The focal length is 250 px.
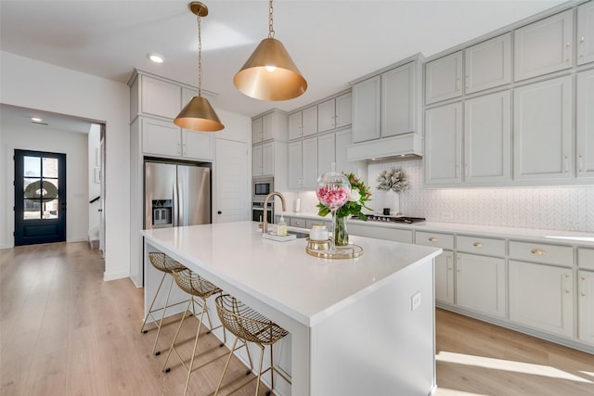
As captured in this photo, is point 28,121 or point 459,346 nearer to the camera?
point 459,346

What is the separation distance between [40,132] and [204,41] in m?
5.94

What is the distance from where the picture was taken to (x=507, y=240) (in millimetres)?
2166

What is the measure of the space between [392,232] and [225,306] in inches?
77.7

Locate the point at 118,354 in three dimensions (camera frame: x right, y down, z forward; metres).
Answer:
(-1.36, 1.19, 1.88)

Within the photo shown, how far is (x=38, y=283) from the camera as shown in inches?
129

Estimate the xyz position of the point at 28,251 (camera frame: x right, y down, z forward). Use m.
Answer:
(-5.42, 1.09, 5.00)

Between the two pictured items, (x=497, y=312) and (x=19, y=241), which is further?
(x=19, y=241)

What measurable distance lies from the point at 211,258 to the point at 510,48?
3.18 metres

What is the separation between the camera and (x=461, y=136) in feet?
8.63

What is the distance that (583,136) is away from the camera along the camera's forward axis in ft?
6.58

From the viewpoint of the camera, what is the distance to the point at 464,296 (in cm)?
243

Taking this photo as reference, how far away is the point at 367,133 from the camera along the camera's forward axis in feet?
10.7

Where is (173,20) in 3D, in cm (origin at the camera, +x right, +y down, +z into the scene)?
(-113, -161, 226)

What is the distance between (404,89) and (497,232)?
1.80 m

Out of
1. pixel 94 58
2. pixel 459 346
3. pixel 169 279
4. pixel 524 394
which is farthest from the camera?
pixel 94 58

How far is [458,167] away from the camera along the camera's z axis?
265cm

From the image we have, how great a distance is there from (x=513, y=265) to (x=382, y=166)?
1863mm

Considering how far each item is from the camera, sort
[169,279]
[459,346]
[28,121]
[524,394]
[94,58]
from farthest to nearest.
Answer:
[28,121]
[94,58]
[169,279]
[459,346]
[524,394]

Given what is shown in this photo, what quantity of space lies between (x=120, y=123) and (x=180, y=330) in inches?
119

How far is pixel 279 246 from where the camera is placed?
1684 millimetres

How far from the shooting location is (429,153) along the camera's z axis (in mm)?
2859
